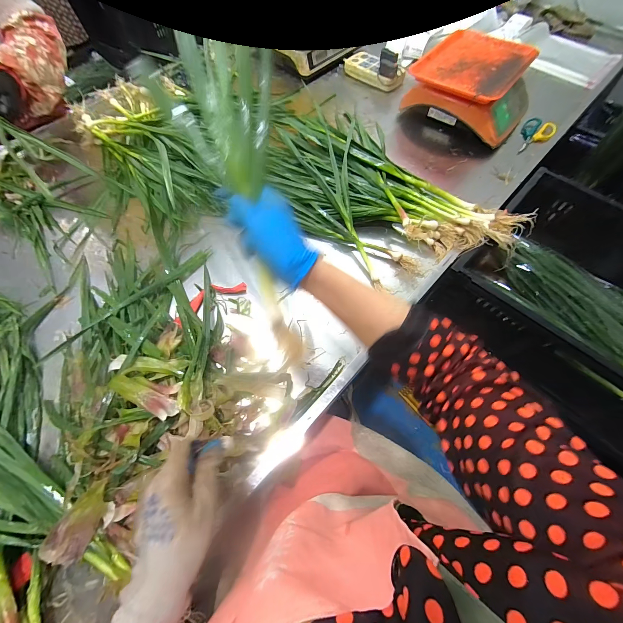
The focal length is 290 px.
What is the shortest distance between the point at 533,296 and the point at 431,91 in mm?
571

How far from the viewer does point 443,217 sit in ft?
1.955

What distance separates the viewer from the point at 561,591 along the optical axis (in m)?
0.136

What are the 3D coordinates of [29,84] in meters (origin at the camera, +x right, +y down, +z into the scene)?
(-0.636, -0.511, 0.648)

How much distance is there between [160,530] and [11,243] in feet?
2.452

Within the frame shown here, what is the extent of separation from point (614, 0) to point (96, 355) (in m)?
1.983

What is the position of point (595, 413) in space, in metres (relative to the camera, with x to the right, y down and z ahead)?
(0.563, 0.203, 0.571)

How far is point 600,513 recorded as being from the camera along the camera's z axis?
162mm

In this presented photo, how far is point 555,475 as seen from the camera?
19.0 cm

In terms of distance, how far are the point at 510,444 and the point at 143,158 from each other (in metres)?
0.870

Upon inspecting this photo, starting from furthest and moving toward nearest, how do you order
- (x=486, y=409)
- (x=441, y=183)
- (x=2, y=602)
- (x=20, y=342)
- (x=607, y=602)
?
(x=441, y=183) → (x=20, y=342) → (x=2, y=602) → (x=486, y=409) → (x=607, y=602)

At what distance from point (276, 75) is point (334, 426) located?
3.424 feet

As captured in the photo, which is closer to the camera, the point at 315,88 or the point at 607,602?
the point at 607,602

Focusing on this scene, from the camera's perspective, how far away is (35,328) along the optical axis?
54.8 centimetres

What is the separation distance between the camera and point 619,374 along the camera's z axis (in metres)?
0.470

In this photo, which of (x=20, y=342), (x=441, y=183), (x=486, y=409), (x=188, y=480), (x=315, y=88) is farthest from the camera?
(x=315, y=88)

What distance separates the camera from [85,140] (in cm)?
80.2

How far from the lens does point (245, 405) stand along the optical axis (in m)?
0.464

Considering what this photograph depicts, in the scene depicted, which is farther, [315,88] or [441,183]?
[315,88]

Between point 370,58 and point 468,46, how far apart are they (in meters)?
0.294

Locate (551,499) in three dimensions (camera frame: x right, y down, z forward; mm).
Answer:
(149, 117, 179)

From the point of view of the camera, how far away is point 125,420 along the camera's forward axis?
401 mm

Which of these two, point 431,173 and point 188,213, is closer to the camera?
point 188,213
